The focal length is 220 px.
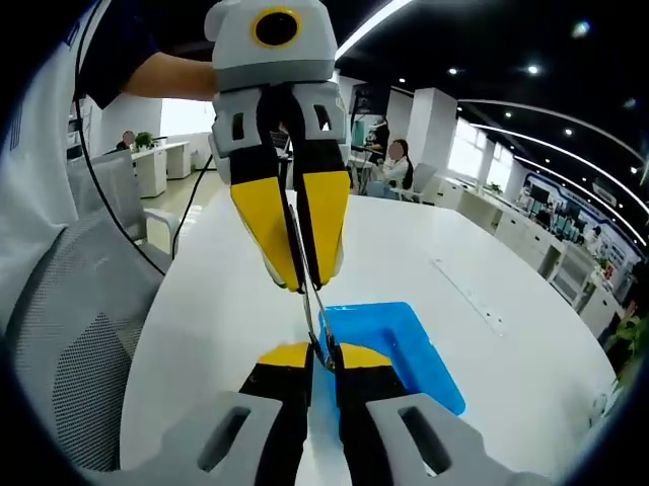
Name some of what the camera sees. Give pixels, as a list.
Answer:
- tweezers (309,293)

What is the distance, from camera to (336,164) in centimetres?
9.2

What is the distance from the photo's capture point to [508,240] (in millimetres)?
1836

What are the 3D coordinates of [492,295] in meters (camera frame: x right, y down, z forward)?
(0.399, 0.114, 0.393)

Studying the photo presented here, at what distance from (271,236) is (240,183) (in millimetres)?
28

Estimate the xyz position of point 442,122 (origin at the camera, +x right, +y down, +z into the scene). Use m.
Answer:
(2.337, -2.532, 3.291)

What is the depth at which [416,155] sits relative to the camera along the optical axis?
3.72 m

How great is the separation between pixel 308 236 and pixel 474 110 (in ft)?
18.38

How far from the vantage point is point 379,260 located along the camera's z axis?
454 mm

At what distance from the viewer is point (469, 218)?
2.62 meters

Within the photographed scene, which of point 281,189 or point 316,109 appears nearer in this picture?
point 281,189

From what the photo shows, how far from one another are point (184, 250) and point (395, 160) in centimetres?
229.0

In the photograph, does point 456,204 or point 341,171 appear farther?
point 456,204

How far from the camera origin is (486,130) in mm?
3971

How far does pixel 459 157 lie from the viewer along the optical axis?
13.932 ft

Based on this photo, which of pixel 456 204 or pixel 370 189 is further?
pixel 456 204

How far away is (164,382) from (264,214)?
235mm

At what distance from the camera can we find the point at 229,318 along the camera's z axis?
25.9 cm
